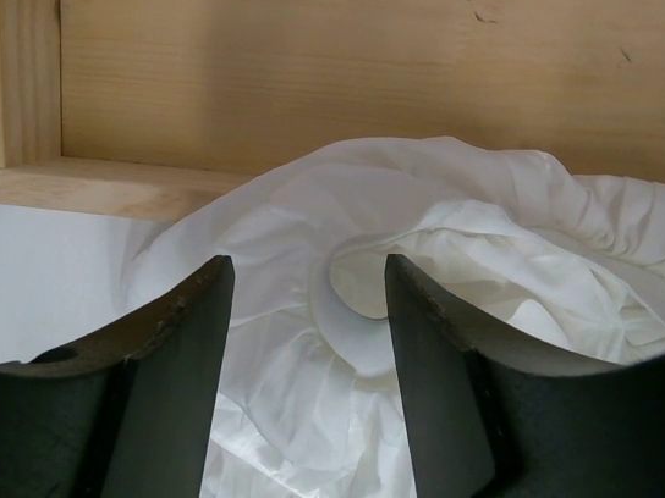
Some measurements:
**Question:** Are my finger tips less than 3 cm off from the skirt near <432, 230>?
**Answer:** No.

